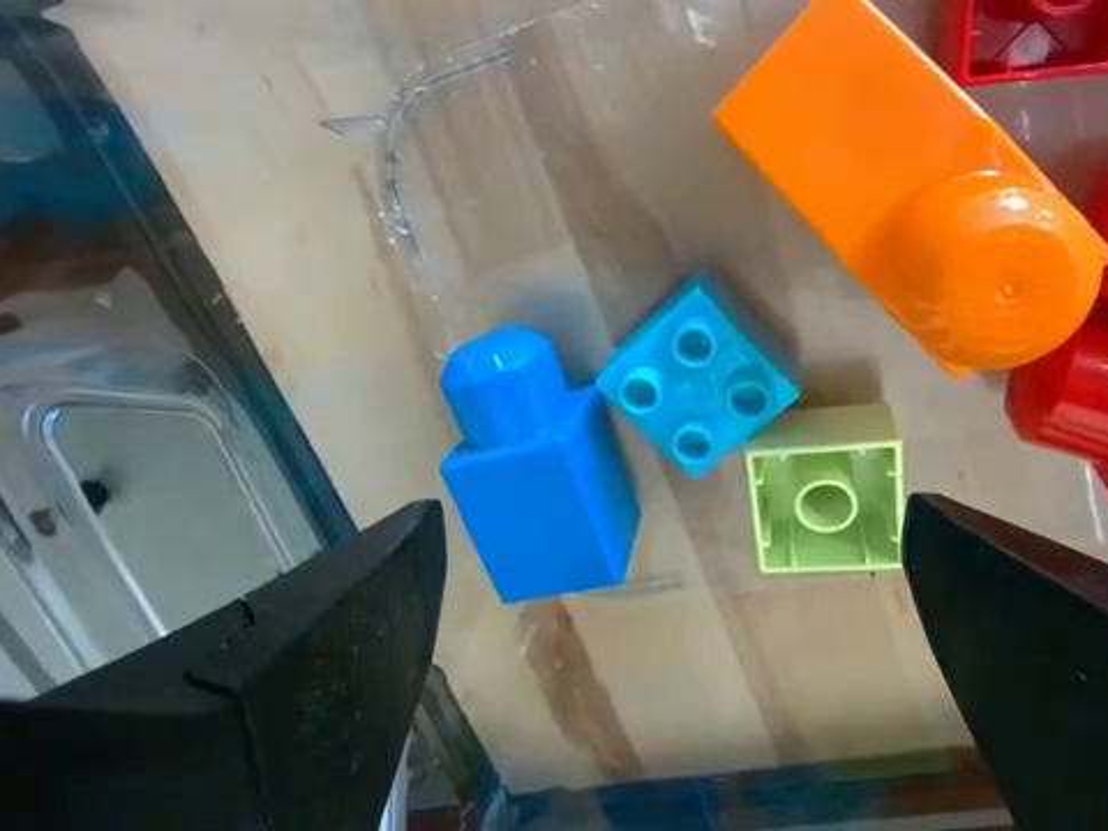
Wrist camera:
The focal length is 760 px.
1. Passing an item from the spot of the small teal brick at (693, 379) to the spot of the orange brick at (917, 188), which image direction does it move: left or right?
right
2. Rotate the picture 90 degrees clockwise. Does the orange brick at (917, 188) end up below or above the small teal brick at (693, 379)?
below
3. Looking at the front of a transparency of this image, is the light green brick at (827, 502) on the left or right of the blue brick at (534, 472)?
right
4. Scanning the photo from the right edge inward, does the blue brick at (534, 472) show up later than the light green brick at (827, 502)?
yes
